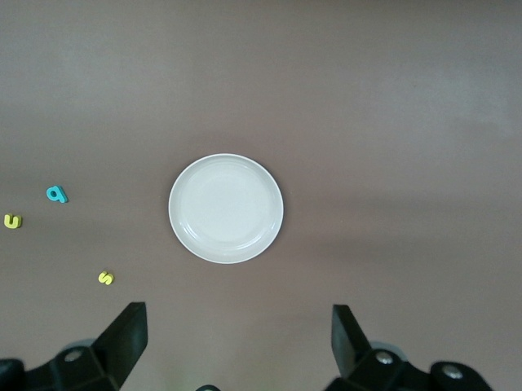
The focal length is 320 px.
- remaining TCP advance to the beige plate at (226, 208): 41 cm.
- side shift to align with the beige plate: Left: 5 cm.
